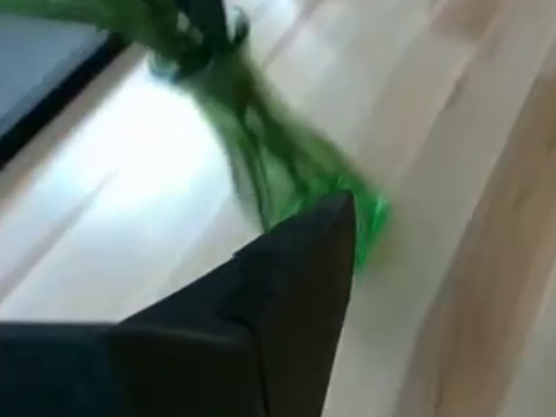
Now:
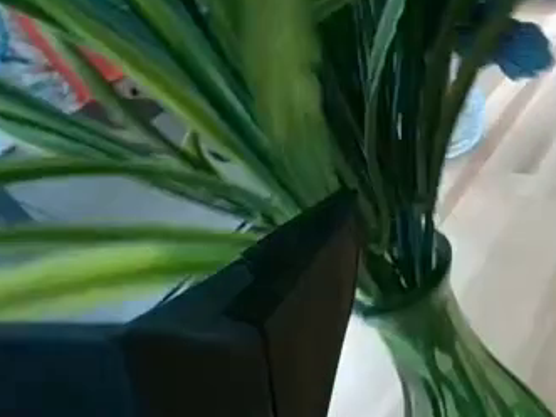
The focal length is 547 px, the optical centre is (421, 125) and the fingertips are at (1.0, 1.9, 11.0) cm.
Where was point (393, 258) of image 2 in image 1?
[183, 26]
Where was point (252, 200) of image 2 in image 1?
out of view
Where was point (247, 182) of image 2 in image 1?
out of view
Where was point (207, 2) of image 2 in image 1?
out of view
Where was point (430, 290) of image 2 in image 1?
[229, 56]
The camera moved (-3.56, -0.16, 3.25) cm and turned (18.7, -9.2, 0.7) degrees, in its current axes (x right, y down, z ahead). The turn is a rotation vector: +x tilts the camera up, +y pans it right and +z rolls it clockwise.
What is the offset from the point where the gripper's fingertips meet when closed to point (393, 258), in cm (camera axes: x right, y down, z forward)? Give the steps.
Match in image 1: (183, 26)
Lens distortion: small
Without the rotation = (183, 26) rotated by (-18.7, 9.2, -0.7) degrees = (283, 209)
Shift in x = 283 - 393 = -110 px
Pixels from centre = 283 - 421 = -138 px
Depth = (focal length · move right - pixels from centre · move ahead) / shift = (547 · (-3.56) - (-138) · 3.25) / (-110) = (-1947.32 - (-448.5)) / (-110) = -1498.82 / (-110) = 13.6 cm
Right of the camera = (x - centre x) · depth / focal length = (393 - 421) · 13.6 / 547 = -0.7 cm
Down from the camera = (y - centre y) · depth / focal length = (258 - 125) · 13.6 / 547 = 3.3 cm
From the fingertips = (right, down, depth) - fingertips = (-0.7, 3.3, 13.6) - (1.0, 1.9, 11.0) = (-1.7, 1.4, 2.6) cm
Between the fingers? no
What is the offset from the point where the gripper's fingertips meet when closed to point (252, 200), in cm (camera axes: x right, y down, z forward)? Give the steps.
Match in image 1: out of view, so can't triangulate
Depth ≈ 13.3 cm
Right of the camera = (x - centre x) · depth / focal length = (252 - 421) · 13.3 / 547 = -4.1 cm
Down from the camera = (y - centre y) · depth / focal length = (200 - 125) · 13.3 / 547 = 1.8 cm
From the fingertips = (right, down, depth) - fingertips = (-4.1, 1.8, 13.3) - (1.0, 1.9, 11.0) = (-5.1, -0.1, 2.3) cm
Between the fingers? no
